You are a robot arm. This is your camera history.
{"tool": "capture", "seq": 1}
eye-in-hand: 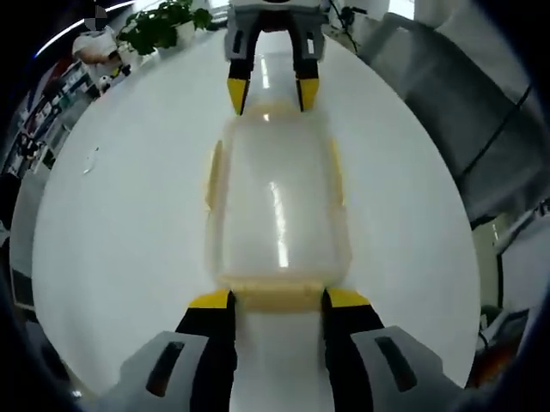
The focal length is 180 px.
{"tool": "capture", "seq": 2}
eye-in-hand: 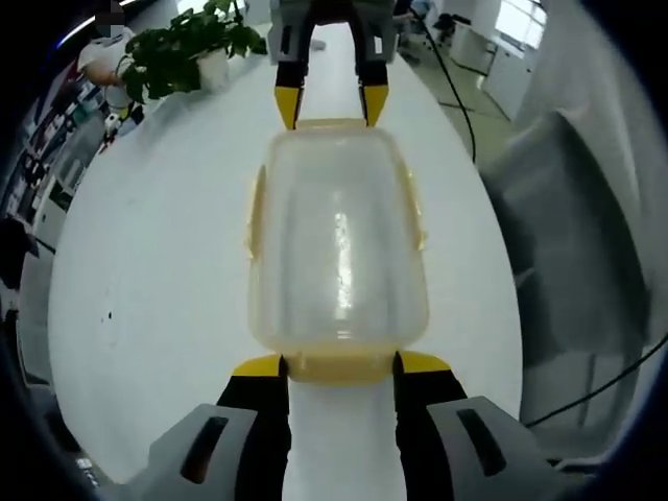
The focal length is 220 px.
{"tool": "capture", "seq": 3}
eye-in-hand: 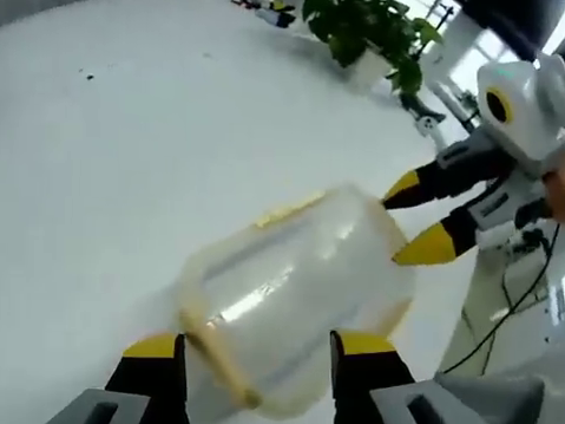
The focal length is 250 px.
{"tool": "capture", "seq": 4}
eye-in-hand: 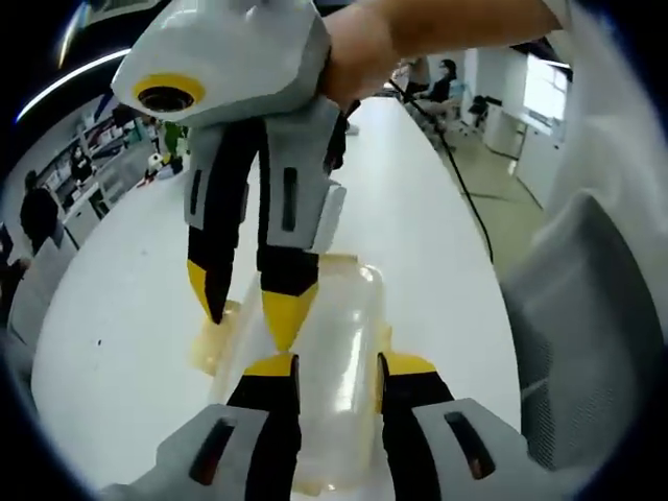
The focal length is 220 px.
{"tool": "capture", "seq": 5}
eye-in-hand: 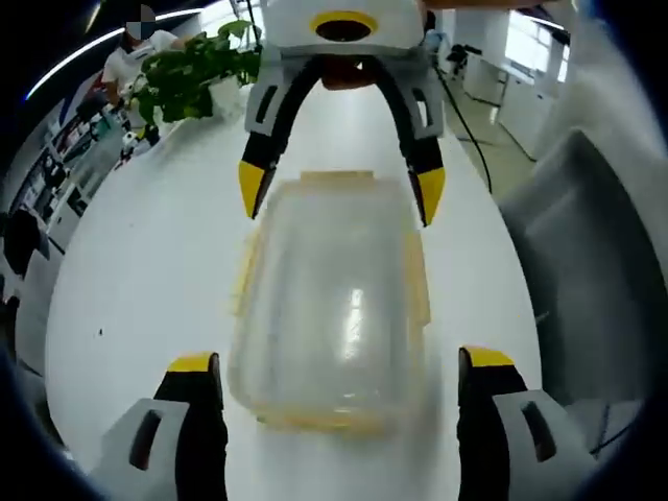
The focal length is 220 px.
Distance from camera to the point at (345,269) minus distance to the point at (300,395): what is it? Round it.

2 in.

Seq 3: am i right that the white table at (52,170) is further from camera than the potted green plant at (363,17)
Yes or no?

No.

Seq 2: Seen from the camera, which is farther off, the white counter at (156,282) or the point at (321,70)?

The point at (321,70).

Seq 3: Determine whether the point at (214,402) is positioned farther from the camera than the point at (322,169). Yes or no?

No.

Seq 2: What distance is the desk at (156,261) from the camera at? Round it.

9 in.

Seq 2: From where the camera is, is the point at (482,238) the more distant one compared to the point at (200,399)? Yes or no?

Yes.

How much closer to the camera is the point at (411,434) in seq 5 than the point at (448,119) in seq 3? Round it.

35 in.

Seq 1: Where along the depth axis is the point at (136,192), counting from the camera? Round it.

6 in.

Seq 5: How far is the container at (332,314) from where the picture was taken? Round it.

7 in.

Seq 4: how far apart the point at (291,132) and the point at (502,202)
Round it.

95 in.

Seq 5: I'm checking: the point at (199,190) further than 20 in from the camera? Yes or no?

No.

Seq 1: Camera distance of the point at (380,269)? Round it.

5 in.

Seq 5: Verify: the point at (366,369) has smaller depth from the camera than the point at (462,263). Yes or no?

Yes.

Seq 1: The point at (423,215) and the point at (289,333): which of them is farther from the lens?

The point at (423,215).

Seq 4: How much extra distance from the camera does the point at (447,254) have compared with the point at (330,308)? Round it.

2 in.

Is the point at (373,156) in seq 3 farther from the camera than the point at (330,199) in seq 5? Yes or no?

Yes.

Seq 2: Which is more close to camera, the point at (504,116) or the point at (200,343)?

The point at (200,343).

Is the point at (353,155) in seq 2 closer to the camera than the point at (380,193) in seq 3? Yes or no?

Yes.

